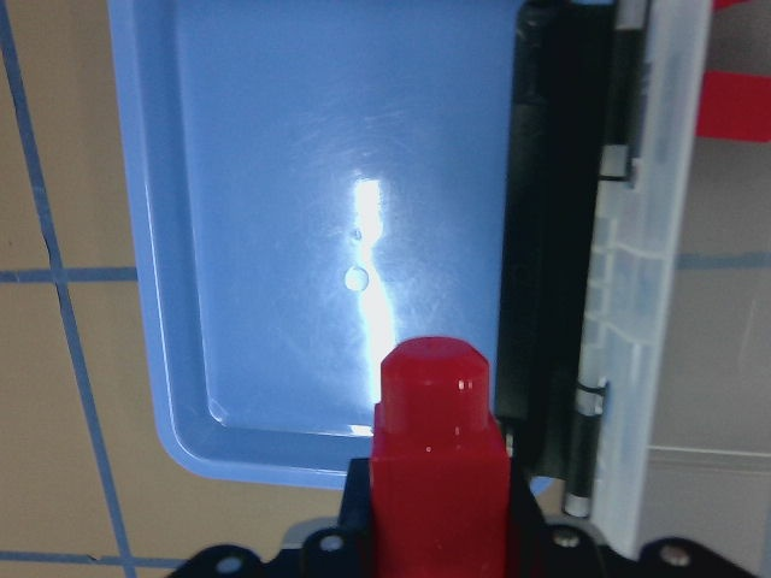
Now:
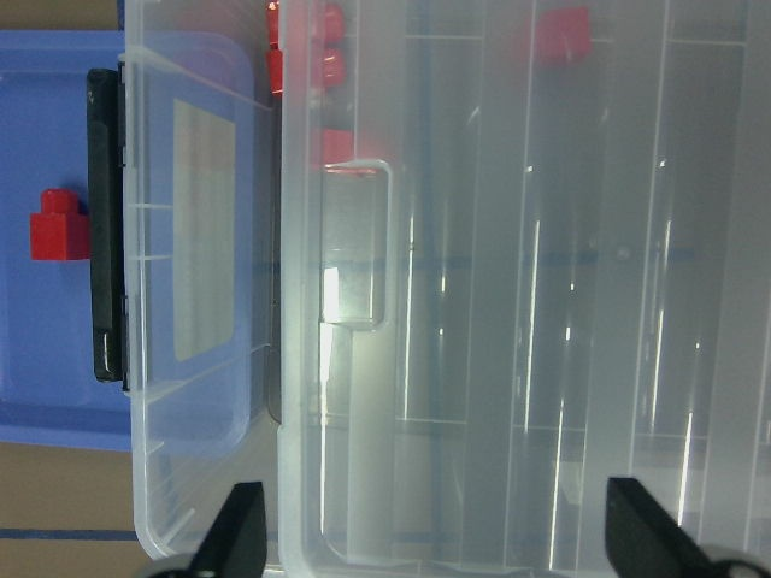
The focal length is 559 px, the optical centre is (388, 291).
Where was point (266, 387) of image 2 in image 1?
hidden
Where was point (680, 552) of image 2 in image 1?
on the gripper
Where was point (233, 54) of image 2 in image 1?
out of view
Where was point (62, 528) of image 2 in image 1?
out of view
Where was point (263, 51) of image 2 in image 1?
out of view
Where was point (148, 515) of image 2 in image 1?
out of view
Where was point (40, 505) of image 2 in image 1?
out of view
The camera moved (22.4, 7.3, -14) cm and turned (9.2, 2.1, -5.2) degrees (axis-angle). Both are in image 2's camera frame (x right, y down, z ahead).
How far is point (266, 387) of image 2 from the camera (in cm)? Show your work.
Same point in image 1: hidden, so can't triangulate
Estimated depth ≈ 47.3 cm
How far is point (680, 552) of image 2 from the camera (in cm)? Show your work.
Same point in image 1: it moves with the camera, so can't triangulate
Estimated depth ≈ 11.0 cm
